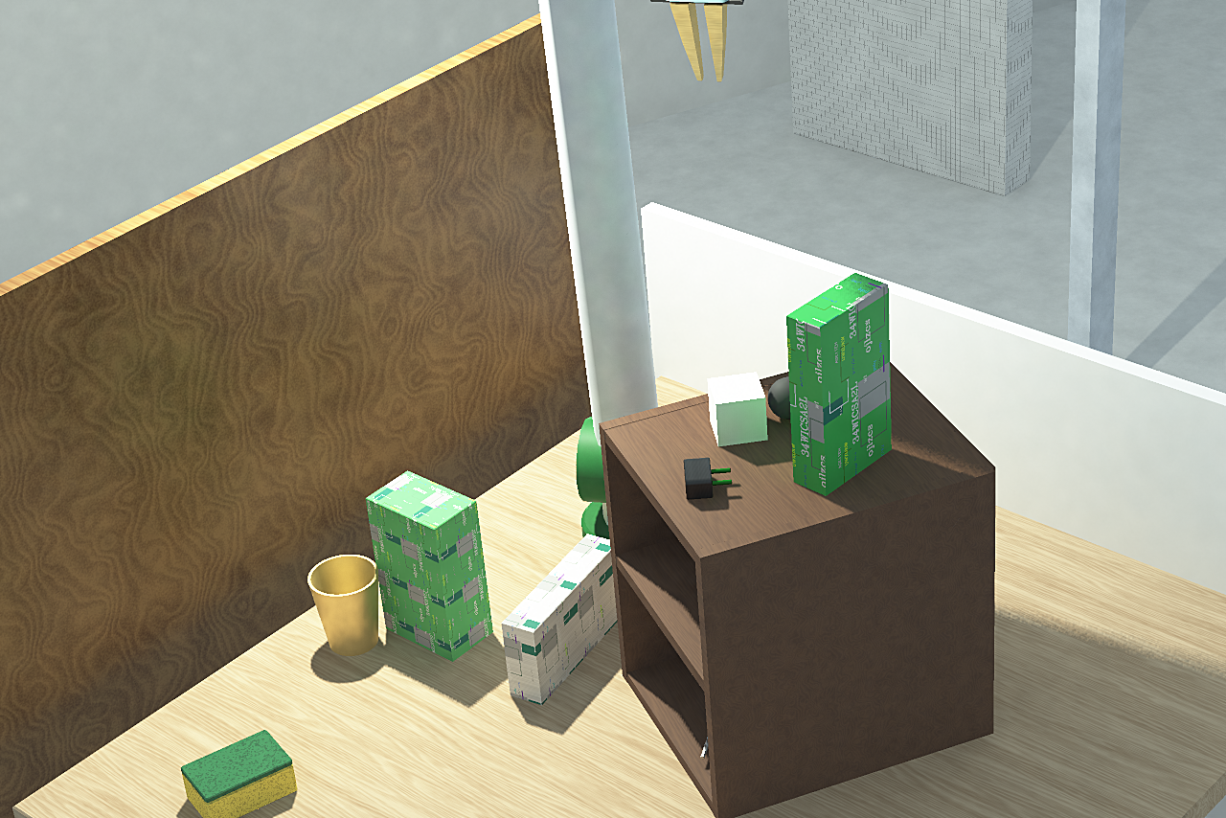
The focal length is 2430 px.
The block seen at 737,409 less wide than 0.11 metres? Yes.
Can you estimate how long the box seen at 560,621 is? Estimated 0.16 metres.
